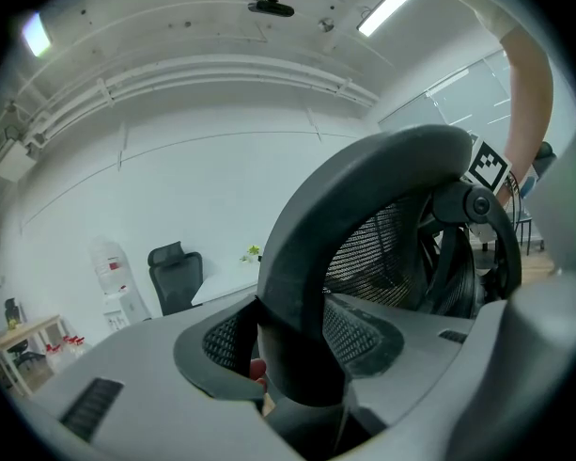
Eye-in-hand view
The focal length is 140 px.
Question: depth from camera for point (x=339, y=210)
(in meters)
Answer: 0.10

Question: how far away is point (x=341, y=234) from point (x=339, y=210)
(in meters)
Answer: 0.02

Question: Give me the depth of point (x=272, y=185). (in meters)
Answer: 1.61

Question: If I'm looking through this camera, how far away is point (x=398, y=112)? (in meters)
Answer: 1.84

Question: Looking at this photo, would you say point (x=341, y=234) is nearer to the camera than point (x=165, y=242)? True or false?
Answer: True

